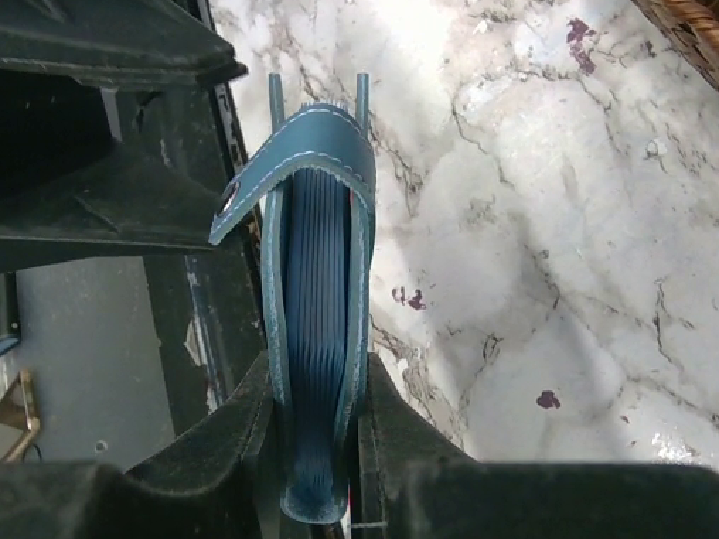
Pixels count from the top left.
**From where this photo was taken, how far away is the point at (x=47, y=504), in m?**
Maybe 0.03 m.

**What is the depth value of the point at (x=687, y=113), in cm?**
It's about 20 cm away.

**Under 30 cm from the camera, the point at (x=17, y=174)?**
Yes.

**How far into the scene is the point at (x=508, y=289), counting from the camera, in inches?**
Depth: 10 in.

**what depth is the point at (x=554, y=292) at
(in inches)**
Its depth is about 9 in.

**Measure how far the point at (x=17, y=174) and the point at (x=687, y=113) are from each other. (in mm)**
Straight line: 226 mm.

